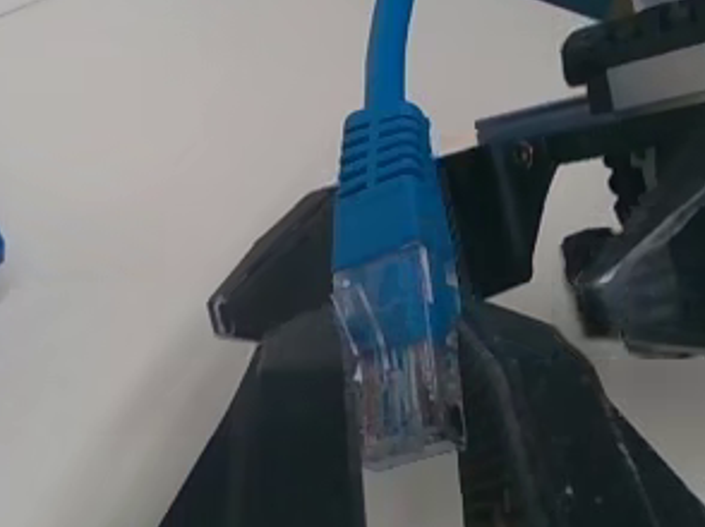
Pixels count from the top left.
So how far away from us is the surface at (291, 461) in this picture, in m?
about 0.069 meters
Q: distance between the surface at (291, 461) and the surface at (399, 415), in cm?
about 2.3 centimeters
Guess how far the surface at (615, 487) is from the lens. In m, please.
about 0.067 meters
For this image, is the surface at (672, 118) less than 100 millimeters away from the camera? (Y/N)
N
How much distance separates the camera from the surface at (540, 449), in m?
about 0.069 meters
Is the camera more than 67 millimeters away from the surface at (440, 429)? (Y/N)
Y
